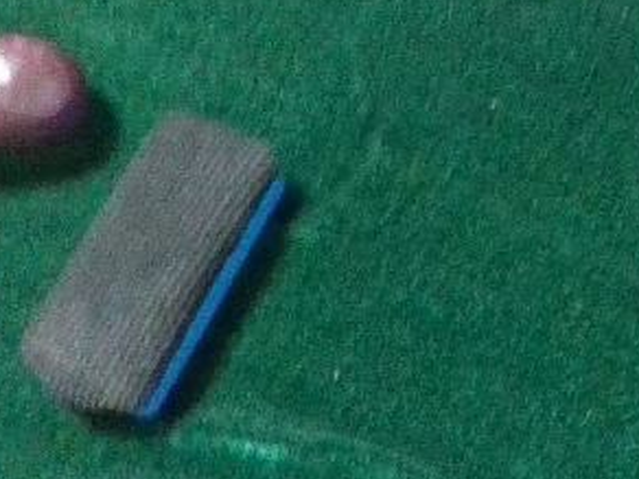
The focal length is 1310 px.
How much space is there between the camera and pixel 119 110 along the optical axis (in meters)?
0.56

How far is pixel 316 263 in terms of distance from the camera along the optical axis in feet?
1.72

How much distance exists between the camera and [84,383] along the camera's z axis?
499mm

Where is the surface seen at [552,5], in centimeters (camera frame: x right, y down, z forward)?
(9.6, -9.7, 54.0)

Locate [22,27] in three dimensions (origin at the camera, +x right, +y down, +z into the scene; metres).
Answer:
(-0.125, -0.090, 0.582)

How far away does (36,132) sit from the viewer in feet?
1.75

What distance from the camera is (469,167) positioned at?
524 mm

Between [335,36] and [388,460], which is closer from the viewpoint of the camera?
[388,460]

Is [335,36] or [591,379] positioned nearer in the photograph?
[591,379]

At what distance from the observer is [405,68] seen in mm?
543

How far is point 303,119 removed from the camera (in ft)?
1.79

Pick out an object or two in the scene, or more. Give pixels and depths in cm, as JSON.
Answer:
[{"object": "eraser", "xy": [156, 263], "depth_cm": 50.6}]

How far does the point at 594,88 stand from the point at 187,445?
0.700 feet

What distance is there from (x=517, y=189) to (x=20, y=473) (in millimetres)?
220

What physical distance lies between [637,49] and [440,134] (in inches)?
3.44

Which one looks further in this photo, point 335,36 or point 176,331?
point 335,36

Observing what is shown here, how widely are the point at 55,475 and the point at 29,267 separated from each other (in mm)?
85

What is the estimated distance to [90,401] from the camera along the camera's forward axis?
498 mm
